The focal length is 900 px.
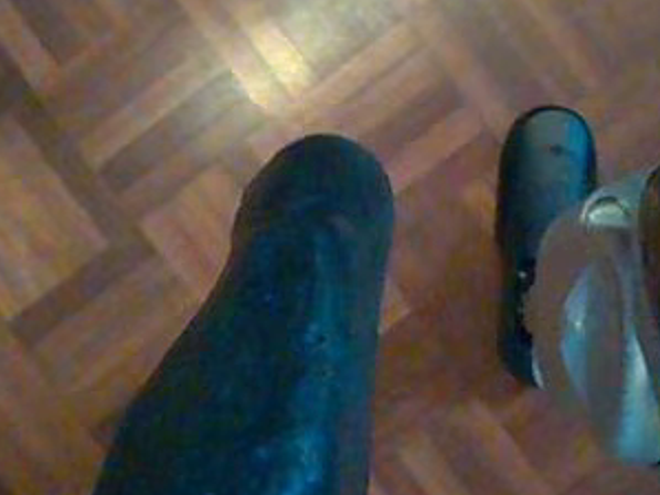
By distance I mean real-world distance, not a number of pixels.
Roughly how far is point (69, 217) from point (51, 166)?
0.040m

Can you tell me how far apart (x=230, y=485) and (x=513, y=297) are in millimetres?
571

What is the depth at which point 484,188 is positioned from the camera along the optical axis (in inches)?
25.47

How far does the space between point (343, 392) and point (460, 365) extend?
61.4 cm

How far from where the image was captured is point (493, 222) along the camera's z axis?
0.649 m

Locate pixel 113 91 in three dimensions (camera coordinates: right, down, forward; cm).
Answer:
(-15.9, -11.6, 68.3)

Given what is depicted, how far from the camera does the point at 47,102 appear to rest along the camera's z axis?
0.692m

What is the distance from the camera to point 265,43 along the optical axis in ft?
2.163

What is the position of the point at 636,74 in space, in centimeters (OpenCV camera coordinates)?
(22.0, -12.4, 61.9)

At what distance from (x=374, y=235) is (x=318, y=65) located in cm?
58.3

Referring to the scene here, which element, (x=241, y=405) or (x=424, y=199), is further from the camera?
(x=424, y=199)

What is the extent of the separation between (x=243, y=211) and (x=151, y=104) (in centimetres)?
61.5

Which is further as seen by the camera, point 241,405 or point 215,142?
point 215,142

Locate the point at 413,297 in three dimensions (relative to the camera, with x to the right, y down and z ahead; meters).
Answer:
(0.062, 0.036, 0.666)

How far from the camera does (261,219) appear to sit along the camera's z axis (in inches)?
3.12

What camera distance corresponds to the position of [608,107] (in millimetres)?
625

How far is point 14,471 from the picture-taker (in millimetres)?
730

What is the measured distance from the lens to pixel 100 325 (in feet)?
2.316

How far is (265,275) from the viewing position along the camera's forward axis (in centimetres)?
7.1

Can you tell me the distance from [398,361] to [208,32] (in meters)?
0.279

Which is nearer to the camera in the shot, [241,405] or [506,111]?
[241,405]
